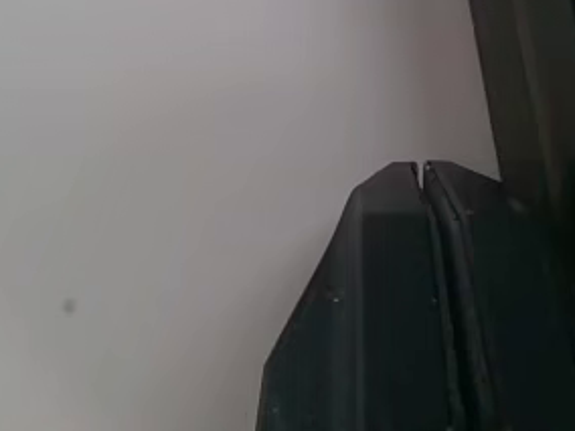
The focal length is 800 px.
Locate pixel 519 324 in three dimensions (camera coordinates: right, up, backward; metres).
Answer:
(0.019, -0.009, -0.065)

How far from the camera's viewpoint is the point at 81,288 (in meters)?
0.104

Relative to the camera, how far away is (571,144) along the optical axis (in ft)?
0.278

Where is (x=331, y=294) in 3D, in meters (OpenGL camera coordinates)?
(0.004, -0.007, -0.070)

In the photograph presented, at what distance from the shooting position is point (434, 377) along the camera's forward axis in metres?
0.062

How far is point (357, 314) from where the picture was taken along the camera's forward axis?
66 mm

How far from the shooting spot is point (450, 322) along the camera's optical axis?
0.217 ft

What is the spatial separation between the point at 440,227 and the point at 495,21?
0.128 ft

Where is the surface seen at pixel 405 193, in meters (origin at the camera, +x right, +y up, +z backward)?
(0.012, 0.002, -0.079)

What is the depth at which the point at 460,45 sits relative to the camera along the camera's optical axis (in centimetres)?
11.0

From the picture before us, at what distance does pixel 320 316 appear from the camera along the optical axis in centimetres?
6.9

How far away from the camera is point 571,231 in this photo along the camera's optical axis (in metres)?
0.087

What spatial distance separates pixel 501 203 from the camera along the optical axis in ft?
0.247
